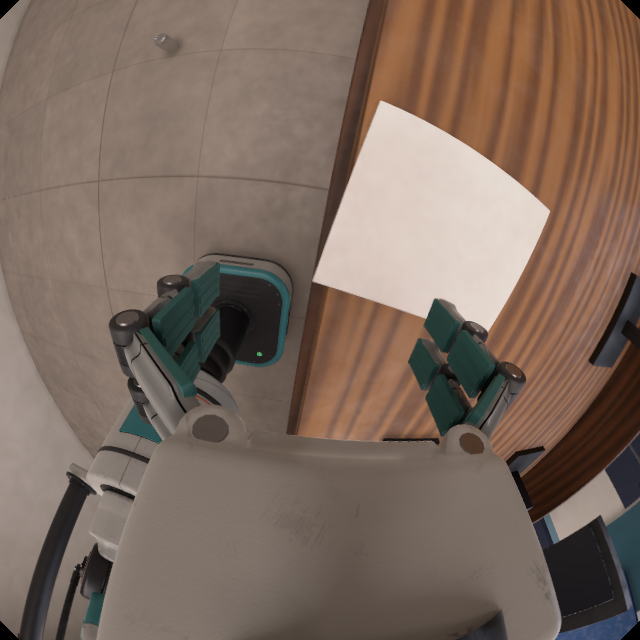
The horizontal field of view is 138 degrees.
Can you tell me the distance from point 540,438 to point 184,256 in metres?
1.648

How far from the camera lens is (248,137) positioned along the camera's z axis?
2.789 ft

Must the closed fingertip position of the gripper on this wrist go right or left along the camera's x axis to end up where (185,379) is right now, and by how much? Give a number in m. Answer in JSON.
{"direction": "left", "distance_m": 0.036}

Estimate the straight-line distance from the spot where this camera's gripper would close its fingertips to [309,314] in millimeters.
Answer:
309

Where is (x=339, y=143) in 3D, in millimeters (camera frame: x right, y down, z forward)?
(28, -251, 318)

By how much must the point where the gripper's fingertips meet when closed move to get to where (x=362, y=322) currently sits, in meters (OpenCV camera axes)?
(0.062, 0.005, 0.247)

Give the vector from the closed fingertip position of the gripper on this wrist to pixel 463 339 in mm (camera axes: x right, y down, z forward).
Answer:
(64, 11, -39)

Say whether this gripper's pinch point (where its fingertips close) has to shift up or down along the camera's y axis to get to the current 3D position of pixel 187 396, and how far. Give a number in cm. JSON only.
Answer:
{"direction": "down", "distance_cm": 2.1}

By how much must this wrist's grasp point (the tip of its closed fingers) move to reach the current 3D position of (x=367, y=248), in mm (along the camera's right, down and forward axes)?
(60, -92, 187)

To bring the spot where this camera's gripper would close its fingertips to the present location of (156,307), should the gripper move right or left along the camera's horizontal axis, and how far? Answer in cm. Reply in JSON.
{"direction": "left", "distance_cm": 6.3}

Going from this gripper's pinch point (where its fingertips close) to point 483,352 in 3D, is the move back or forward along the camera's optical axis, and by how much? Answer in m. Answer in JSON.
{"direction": "back", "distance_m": 0.051}

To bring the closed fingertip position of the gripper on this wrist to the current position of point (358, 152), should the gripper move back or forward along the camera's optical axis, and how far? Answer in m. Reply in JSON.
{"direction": "forward", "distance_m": 0.126}

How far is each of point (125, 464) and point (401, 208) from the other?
0.594 m

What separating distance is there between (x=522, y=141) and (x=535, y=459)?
1.064m

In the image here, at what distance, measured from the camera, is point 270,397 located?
5.064 feet

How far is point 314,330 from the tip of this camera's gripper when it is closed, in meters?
0.325

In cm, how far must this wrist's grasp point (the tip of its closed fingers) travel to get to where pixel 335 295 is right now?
22.7

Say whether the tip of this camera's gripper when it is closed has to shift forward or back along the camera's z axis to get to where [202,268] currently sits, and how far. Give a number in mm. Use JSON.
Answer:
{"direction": "back", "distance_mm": 31}

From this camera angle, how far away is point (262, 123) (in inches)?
32.39

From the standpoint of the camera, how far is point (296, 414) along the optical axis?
1.936 feet
